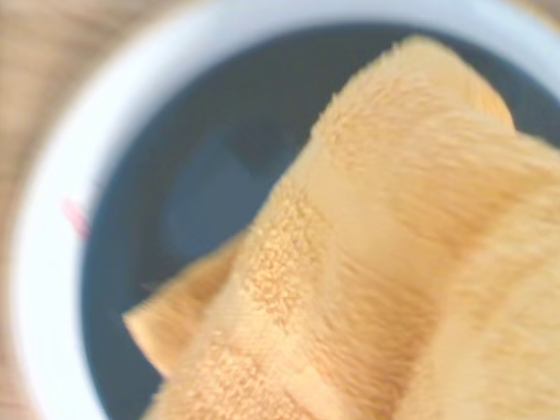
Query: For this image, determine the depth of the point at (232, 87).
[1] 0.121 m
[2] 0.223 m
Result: 2
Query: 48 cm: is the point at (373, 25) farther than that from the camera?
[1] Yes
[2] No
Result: 2
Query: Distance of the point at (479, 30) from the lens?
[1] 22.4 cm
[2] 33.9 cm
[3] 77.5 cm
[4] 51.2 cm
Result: 1
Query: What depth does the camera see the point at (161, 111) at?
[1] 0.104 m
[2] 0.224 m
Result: 2
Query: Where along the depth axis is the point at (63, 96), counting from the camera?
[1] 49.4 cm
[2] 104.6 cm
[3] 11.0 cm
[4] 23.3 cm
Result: 4
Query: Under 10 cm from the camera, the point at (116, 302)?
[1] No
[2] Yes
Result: 1
